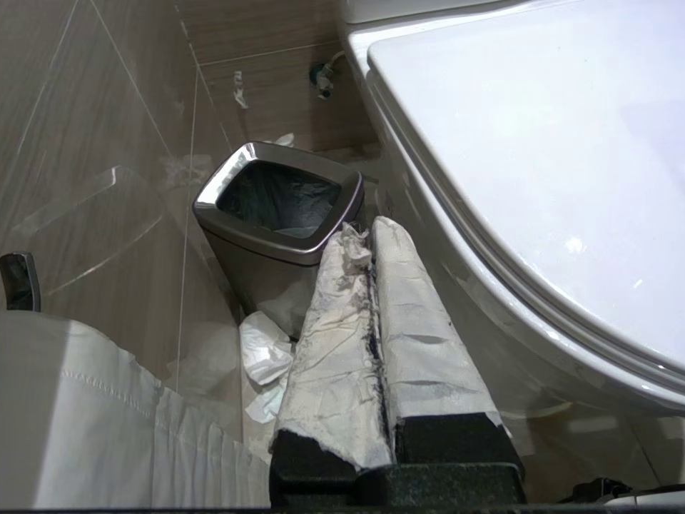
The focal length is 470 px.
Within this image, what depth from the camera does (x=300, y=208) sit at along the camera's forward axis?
849mm

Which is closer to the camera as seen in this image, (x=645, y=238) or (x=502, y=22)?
(x=645, y=238)

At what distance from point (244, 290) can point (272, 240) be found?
8.50 inches

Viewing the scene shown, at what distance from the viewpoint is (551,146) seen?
48.5cm

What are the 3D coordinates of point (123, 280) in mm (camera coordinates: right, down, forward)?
(-228, 24, 478)

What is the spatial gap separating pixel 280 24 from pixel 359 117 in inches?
10.88

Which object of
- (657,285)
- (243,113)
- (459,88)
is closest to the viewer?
(657,285)

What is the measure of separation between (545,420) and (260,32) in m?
0.93

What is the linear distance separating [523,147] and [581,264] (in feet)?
0.48

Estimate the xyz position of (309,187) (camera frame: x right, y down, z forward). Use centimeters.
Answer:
(-5.6, -12.0, 80.2)

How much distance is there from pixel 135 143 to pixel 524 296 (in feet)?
1.61

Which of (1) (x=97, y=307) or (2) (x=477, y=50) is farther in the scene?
(2) (x=477, y=50)

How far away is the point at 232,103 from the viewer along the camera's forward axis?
1.14 metres

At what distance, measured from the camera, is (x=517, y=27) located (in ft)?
2.01

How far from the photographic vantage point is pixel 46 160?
379mm

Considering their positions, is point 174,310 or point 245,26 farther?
point 245,26

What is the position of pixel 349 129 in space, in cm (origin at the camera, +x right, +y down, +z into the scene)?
(1.7, -32.0, 117.5)

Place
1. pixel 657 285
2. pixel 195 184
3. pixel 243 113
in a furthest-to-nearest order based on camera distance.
pixel 243 113 > pixel 195 184 > pixel 657 285

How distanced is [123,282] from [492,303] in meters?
0.37

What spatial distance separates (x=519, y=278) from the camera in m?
0.42

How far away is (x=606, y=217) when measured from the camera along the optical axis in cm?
43.0

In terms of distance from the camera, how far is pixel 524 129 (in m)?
0.50

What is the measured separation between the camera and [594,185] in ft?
1.48
